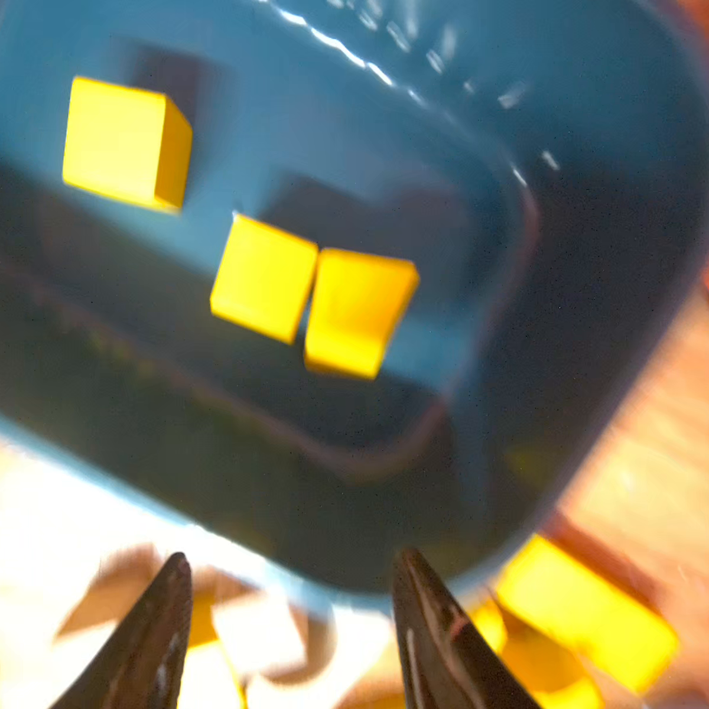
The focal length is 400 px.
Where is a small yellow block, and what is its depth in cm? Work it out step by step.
Location: (364, 286)
Opposite edges: (351, 374), (371, 255)
Size in the image = sqrt((371 - 351)**2 + (374 - 255)**2) = 121 px
Actual size ~ 3.9 cm
Distance = focal length * actual size / size in the image = 400 * 3.9 / 121 = 12.9 cm
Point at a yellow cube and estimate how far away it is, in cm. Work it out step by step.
Location: (266, 272)
Opposite edges: (219, 265), (308, 293)
Size in the image = sqrt((308 - 219)**2 + (293 - 265)**2) = 93 px
Actual size ~ 3.1 cm
Distance = focal length * actual size / size in the image = 400 * 3.1 / 93 = 13.3 cm
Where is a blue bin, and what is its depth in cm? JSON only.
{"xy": [510, 143], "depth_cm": 14.9}
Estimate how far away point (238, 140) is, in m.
0.16
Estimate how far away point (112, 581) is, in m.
0.18
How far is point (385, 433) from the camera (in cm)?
17.1
